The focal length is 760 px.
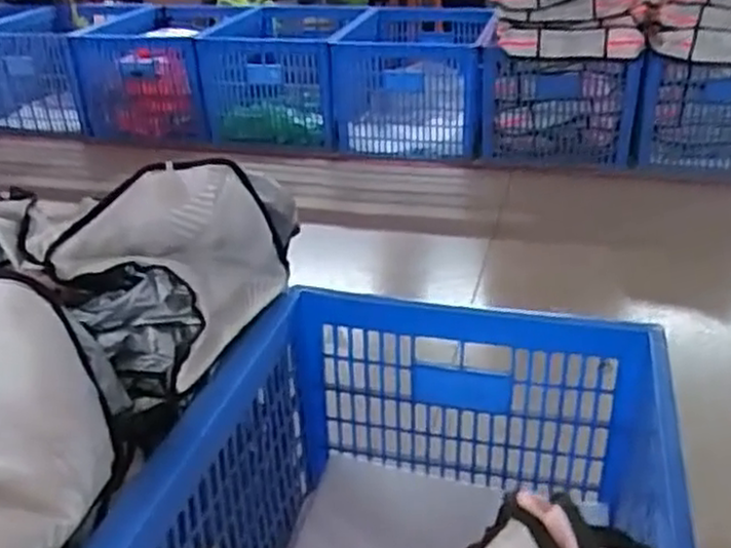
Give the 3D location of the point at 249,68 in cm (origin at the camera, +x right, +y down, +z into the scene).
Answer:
(-42.9, -76.4, 280.6)

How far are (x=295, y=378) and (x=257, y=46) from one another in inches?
69.87

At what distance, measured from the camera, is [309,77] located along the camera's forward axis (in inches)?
108.58

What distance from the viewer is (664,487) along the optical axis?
120.5 centimetres

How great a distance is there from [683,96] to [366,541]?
1952mm

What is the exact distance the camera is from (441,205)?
2530mm

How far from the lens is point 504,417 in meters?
1.269

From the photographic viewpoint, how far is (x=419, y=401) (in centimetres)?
129.2

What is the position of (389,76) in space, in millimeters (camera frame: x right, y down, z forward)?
(87, -716, 2741)

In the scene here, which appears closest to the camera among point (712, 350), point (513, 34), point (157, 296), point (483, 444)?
point (157, 296)

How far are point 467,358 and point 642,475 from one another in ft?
1.107

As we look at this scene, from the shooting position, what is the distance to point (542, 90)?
261.9cm

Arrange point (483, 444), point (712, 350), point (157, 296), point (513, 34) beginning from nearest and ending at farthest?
point (157, 296), point (483, 444), point (712, 350), point (513, 34)

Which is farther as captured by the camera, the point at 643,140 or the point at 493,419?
the point at 643,140

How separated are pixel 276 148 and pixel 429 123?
1.950ft

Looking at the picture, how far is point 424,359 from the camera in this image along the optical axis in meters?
1.252

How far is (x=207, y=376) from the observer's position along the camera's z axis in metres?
1.068

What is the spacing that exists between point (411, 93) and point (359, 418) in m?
1.702

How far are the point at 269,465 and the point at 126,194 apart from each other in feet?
1.597

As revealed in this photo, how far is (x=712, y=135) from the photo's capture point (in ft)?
8.502

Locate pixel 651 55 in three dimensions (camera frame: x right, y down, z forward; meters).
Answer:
(0.951, -0.726, 2.517)

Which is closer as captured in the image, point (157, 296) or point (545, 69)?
point (157, 296)

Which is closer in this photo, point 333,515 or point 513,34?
point 333,515
